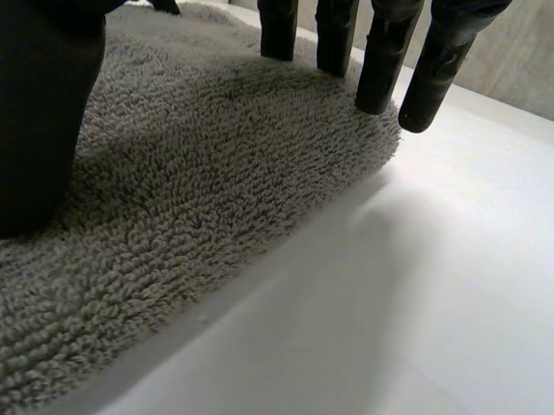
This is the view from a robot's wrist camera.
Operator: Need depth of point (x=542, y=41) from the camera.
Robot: 0.507 m
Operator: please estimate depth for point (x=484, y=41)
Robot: 0.549 m
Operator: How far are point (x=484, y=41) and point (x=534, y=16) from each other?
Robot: 0.060 m
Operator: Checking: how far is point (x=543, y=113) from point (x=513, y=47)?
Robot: 0.099 m
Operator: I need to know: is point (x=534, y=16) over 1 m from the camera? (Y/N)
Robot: N
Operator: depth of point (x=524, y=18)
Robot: 0.513 m
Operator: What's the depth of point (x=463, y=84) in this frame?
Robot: 0.581 m
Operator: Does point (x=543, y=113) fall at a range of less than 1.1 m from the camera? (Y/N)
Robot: Y
